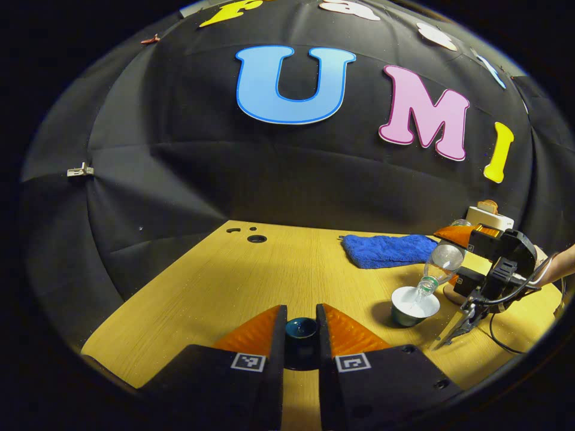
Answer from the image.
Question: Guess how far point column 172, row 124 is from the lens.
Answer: 16.0 cm

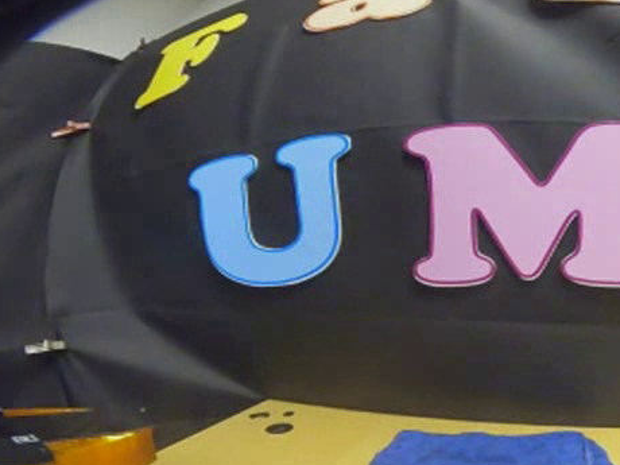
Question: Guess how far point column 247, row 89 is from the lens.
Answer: 81.1 cm

